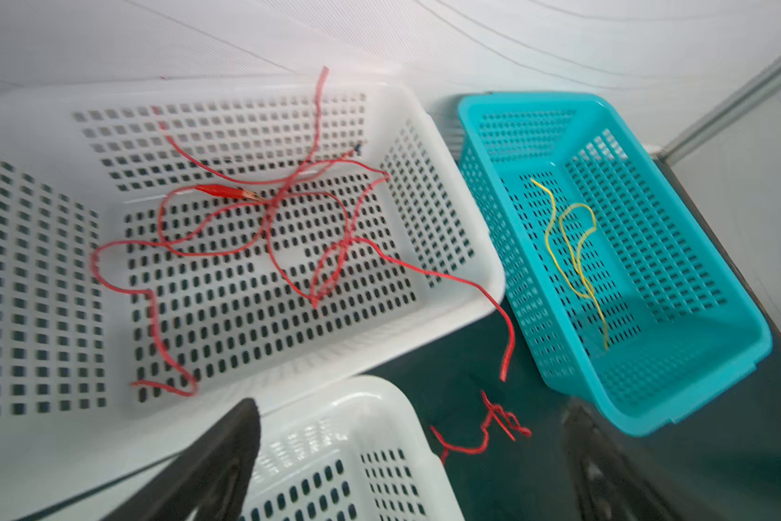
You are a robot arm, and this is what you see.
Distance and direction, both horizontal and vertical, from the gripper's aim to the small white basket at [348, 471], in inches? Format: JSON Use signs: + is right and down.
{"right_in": -1.9, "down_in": 7.6}
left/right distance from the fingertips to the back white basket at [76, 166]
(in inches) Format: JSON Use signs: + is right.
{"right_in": -11.1}
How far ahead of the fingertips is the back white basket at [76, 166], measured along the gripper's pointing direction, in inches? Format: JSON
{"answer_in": 8.2}
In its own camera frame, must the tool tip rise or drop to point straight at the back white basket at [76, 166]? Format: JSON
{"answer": "up"}
